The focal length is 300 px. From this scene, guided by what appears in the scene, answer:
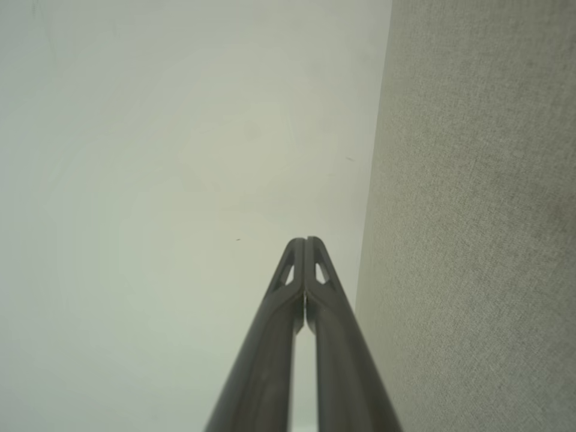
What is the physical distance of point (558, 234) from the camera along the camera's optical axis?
0.401ft

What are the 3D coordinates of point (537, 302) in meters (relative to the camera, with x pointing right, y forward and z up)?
(0.125, 0.131, -0.043)

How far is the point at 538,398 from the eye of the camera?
0.13 meters

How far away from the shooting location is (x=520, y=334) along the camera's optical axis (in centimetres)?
14.0

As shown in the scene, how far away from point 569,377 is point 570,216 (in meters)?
0.07

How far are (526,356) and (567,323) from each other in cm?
3.3

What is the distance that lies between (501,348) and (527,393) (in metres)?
0.03

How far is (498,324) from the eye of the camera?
155 mm

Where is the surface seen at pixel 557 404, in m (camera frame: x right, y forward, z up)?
(0.127, 0.116, -0.089)

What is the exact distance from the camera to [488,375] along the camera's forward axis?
0.528 feet

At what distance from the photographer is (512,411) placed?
0.463 ft

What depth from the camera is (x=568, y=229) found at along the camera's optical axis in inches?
4.64

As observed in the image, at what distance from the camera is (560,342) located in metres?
0.12

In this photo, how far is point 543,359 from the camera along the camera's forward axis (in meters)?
0.13

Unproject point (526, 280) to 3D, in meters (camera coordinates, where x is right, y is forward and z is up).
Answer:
(0.124, 0.138, -0.033)
